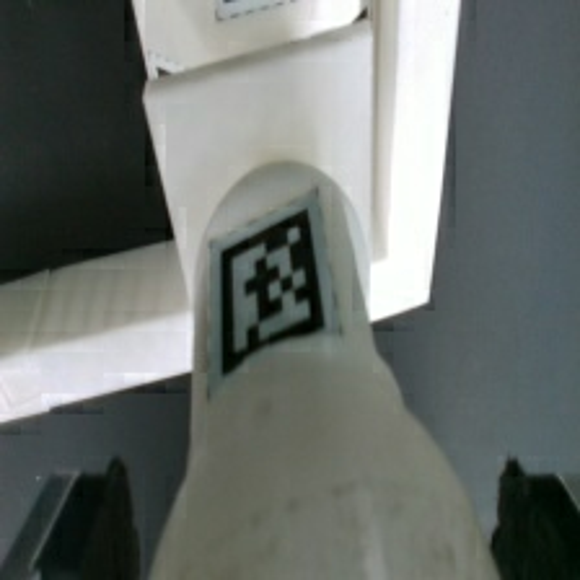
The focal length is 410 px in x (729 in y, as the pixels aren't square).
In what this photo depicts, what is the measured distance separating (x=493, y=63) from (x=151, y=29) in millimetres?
138

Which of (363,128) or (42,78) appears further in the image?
(42,78)

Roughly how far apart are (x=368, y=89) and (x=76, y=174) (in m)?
0.132

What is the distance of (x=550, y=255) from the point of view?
0.722 feet

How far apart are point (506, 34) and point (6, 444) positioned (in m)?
0.281

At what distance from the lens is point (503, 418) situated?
0.892 ft

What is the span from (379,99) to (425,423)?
0.152 metres

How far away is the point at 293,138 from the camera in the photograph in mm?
105

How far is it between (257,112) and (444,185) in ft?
0.406

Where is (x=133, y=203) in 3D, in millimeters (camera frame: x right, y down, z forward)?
(-71, -20, 182)

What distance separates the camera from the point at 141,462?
0.822 ft

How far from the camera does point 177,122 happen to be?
0.100 m

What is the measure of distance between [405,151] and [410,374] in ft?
0.375

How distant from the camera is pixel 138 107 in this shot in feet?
0.544

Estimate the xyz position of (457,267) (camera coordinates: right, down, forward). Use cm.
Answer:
(8.6, -0.5, 21.6)

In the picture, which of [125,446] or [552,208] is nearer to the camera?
[552,208]

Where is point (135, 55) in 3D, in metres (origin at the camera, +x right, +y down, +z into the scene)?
(-0.061, -0.050, 0.158)

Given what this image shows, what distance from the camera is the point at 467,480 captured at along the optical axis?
29.6 centimetres

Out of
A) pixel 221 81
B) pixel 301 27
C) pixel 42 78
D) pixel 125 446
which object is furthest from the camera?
pixel 125 446

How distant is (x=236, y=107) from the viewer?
0.330 feet

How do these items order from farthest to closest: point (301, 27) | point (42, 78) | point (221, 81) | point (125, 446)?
point (125, 446) → point (42, 78) → point (301, 27) → point (221, 81)

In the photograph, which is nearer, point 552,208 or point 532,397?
point 552,208

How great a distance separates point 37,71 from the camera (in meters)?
0.156
